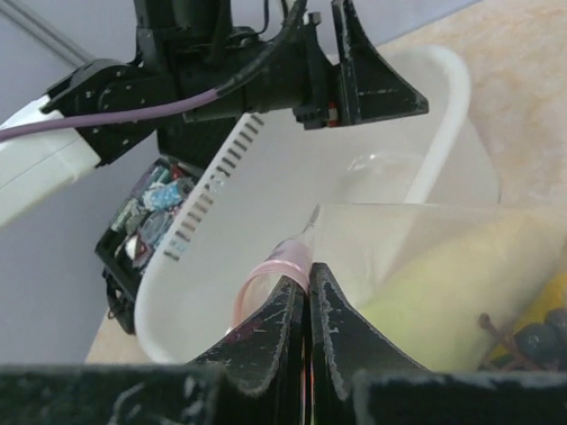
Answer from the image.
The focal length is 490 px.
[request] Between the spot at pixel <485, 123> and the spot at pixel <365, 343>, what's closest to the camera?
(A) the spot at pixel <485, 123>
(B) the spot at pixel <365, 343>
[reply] (B) the spot at pixel <365, 343>
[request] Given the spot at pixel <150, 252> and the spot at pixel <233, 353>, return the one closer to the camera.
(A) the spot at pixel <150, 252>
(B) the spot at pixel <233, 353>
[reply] (B) the spot at pixel <233, 353>
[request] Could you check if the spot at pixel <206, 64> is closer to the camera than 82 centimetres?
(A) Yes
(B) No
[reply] (A) Yes
